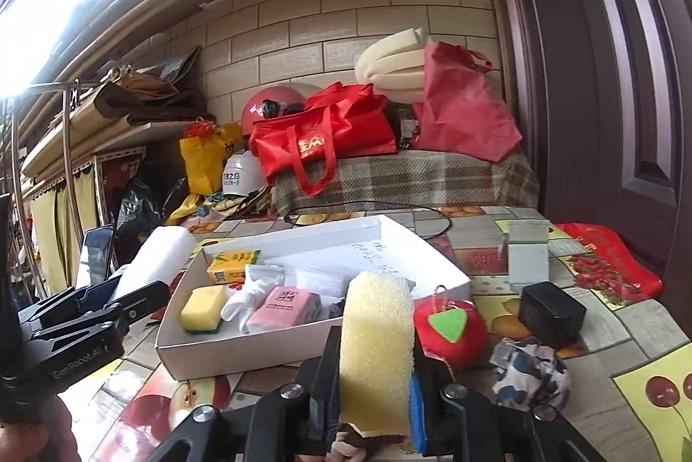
Q1. How far does the yellow sponge at (377, 324) lie from the point of view of this shot (m)? Leave out the unit.
A1. 0.090

Q2. need width of the yellow sponge at (377, 324)
Report lengths in m. Leave out the unit.
A2. 0.023

